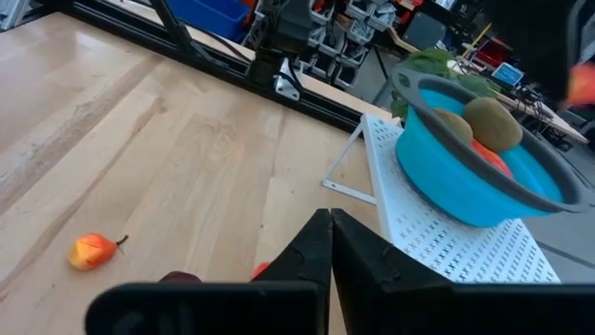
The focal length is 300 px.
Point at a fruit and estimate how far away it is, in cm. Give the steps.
Pixel: (496, 128)
Edges: (471, 101), (511, 147)
Size in the image = √((511 − 471)² + (147 − 101)²) = 61 px
Actual size ≈ 6.9 cm
Depth = focal length × actual size / size in the image = 300 × 6.9 / 61 = 33.9 cm
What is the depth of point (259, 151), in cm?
47.8
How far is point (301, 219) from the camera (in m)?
0.415
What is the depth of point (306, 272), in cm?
6.1
